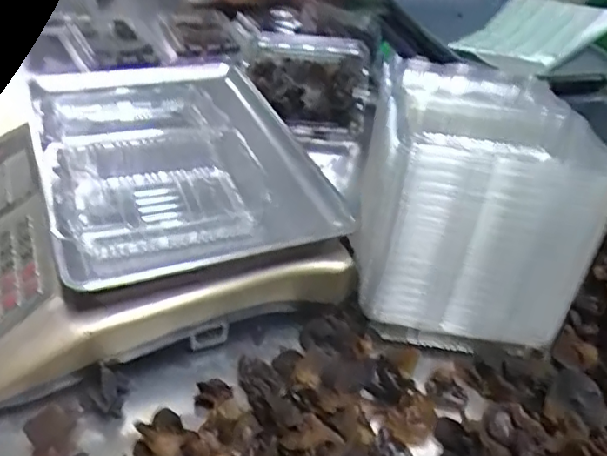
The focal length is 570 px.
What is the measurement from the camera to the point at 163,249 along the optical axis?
1.518 feet

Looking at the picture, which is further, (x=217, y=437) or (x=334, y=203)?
(x=334, y=203)

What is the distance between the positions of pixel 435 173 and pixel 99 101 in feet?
1.274

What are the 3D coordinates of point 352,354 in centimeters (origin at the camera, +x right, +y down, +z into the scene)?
(4.6, 11.7, 52.9)

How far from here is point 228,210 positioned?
51.7cm

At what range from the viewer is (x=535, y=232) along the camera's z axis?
1.508ft

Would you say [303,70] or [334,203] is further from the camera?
[303,70]

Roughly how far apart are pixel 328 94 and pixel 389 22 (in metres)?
0.256

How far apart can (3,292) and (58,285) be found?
57 millimetres

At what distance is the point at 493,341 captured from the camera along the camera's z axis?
522mm

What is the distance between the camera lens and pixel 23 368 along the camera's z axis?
1.413ft

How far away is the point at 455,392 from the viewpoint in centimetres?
52.2

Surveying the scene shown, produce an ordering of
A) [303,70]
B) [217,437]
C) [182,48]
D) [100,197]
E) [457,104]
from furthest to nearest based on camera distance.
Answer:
1. [182,48]
2. [303,70]
3. [457,104]
4. [100,197]
5. [217,437]

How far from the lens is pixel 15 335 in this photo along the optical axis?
44.1cm

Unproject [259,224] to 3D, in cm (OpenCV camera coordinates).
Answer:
(-3.9, -0.3, 50.6)

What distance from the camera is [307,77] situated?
0.845m

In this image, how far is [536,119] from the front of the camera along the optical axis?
0.536m

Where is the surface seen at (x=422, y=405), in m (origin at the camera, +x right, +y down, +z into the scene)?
(0.104, 0.156, 0.500)

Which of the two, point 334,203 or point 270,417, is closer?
point 270,417

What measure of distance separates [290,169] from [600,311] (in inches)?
13.57

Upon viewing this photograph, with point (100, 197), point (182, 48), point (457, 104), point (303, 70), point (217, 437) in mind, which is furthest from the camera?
point (182, 48)

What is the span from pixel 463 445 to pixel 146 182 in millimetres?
360

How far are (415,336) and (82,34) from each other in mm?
707
